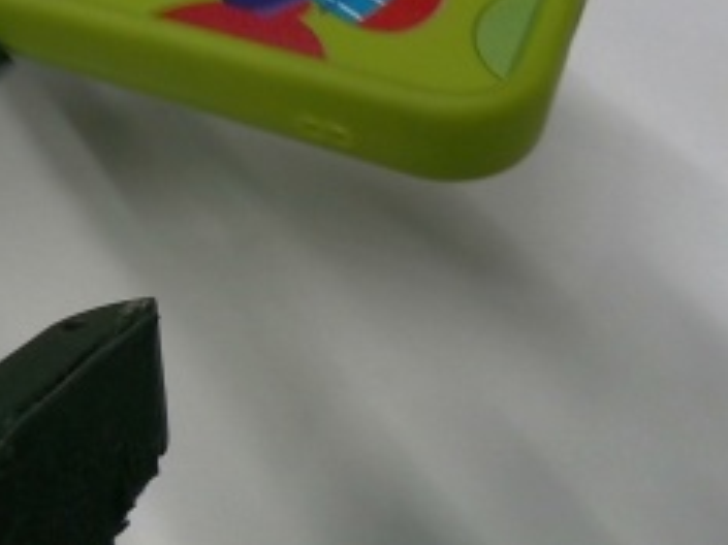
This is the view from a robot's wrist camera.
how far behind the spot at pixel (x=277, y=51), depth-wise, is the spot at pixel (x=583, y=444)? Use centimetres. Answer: 4.1
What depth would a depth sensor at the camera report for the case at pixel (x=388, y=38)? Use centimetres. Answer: 9.9
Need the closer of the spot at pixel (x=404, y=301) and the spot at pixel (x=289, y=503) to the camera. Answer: spot at pixel (x=289, y=503)
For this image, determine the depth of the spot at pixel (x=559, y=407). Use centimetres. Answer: 14.2
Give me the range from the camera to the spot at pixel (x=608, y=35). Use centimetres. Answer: 20.4
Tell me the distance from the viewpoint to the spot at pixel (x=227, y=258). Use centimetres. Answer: 17.1
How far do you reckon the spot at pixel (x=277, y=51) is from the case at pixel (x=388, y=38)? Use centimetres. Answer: 1.6
